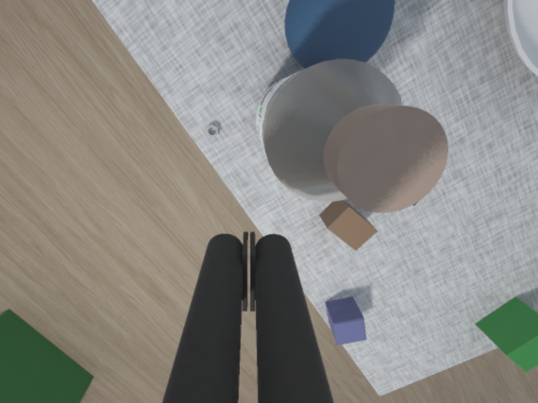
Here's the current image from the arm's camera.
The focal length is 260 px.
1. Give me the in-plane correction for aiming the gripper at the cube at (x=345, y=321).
Right: 9.7 cm, down: 15.7 cm.
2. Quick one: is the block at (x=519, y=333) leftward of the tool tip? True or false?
False.
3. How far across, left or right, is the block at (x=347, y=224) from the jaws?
Right: 8.6 cm.
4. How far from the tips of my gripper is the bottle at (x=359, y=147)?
5.3 cm.
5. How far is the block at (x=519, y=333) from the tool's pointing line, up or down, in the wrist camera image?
Down: 17.5 cm.
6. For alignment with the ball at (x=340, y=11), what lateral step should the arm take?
Right: 4.9 cm.
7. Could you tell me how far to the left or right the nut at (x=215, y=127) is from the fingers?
Left: 2.9 cm.
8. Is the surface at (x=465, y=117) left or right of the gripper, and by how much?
Right: 18.7 cm.
